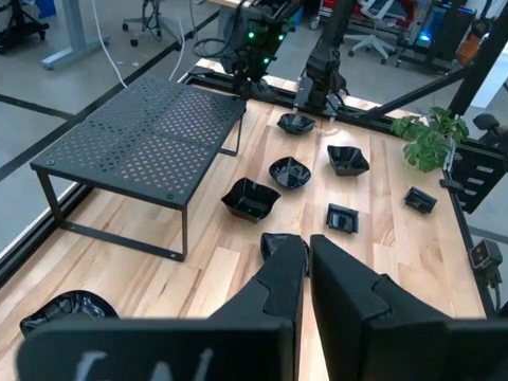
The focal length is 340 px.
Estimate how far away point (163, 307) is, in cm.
47.6
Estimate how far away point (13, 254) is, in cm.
47.6
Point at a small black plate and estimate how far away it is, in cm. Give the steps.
Pixel: (289, 173)
Edges: (277, 160), (303, 186)
Size in pixels = √((303 - 277)² + (186 - 160)²) = 37 px
Actual size ≈ 8.1 cm
Depth = focal length × actual size / size in pixels = 340 × 8.1 / 37 = 74.4 cm
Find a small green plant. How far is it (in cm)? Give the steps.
Pixel: (428, 148)
Edges: (404, 149), (466, 124)
Size in pixels = √((466 - 404)² + (149 - 124)²) = 67 px
Actual size ≈ 16.5 cm
Depth = focal length × actual size / size in pixels = 340 × 16.5 / 67 = 83.7 cm
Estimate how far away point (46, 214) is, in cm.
52.8
